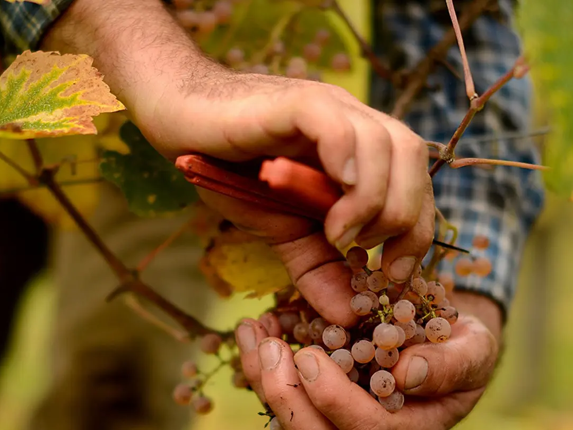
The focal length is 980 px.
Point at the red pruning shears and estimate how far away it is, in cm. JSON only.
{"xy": [270, 185], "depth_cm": 44.2}
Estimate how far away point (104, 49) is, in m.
0.539
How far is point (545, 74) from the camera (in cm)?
43.3
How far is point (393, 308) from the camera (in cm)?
49.6
